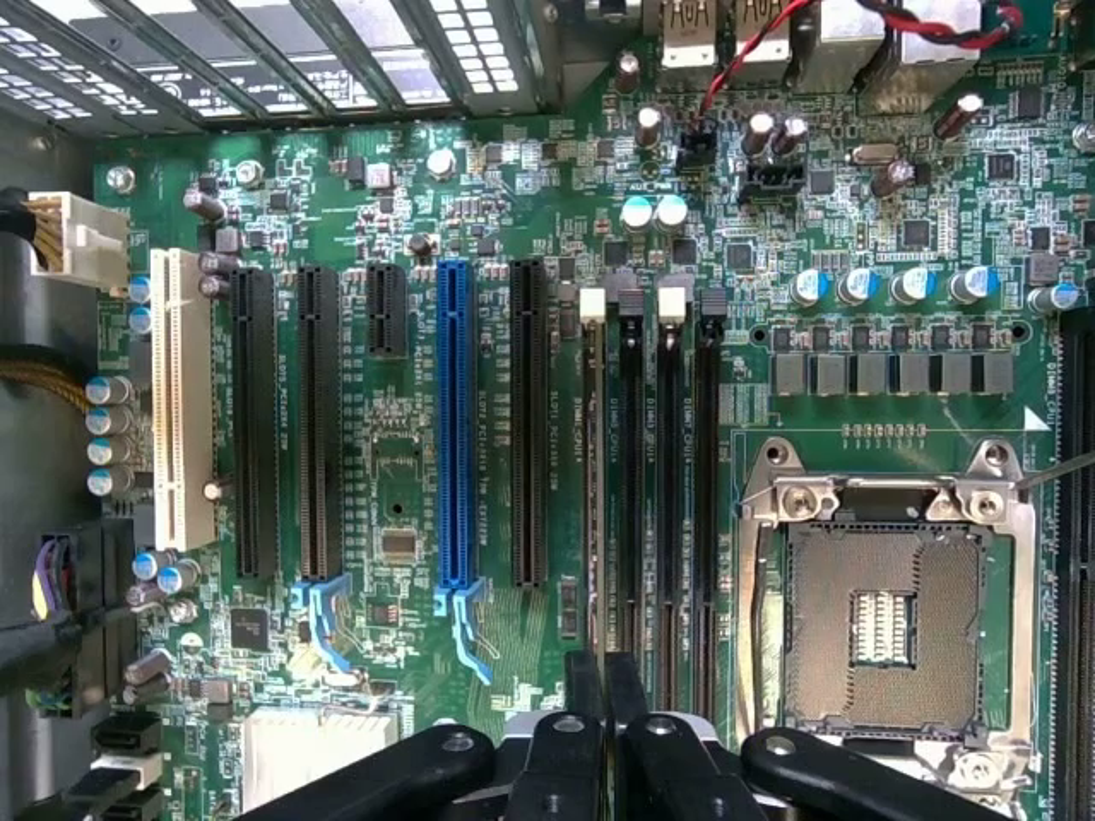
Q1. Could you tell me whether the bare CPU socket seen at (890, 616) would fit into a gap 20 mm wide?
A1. No

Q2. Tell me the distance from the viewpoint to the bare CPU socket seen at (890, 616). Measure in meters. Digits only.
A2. 0.181

